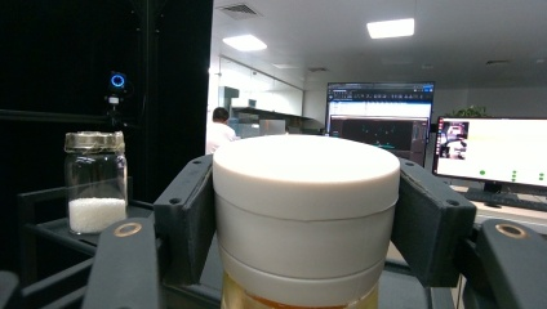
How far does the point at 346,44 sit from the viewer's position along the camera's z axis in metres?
4.115

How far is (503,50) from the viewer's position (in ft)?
12.429

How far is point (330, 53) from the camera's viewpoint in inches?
177.21

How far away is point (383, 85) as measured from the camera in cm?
410.4

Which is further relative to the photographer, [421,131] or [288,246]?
[421,131]

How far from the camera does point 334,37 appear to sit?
3.918 m

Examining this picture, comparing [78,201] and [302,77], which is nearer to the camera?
[78,201]

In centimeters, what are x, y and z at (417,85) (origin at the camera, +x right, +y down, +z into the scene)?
(202.3, -97.1, 392.5)

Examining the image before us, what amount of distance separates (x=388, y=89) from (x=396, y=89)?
0.104 m

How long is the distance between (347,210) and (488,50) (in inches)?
196.87

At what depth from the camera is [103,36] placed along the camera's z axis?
122.9cm

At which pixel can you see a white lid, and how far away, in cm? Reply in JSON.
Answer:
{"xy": [306, 198], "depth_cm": 6.5}

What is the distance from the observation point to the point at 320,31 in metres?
3.768

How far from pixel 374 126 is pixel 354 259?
6.118ft

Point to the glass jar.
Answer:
(97,180)

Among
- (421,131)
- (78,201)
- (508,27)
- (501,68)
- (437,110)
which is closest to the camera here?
(78,201)

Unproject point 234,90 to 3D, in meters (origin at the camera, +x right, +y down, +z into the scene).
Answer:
(-0.694, -1.137, 4.995)

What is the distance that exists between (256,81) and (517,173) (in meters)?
4.635

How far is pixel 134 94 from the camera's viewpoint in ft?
4.313
